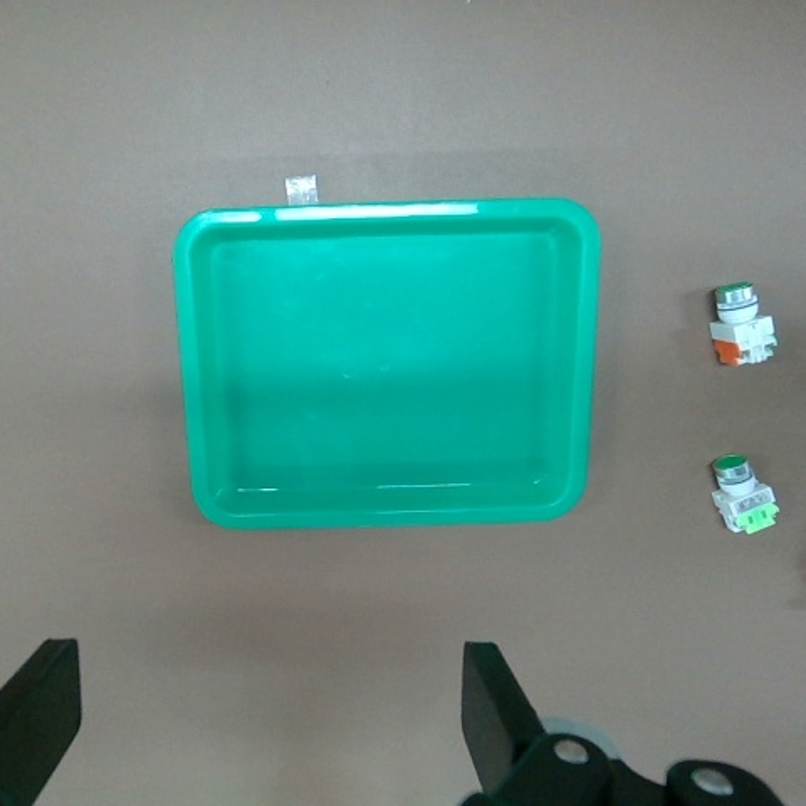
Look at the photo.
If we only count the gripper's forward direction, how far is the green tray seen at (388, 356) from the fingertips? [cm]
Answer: ~39.1 cm.
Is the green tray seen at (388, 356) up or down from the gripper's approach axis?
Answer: Up.
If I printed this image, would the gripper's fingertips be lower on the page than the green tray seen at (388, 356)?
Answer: Yes.
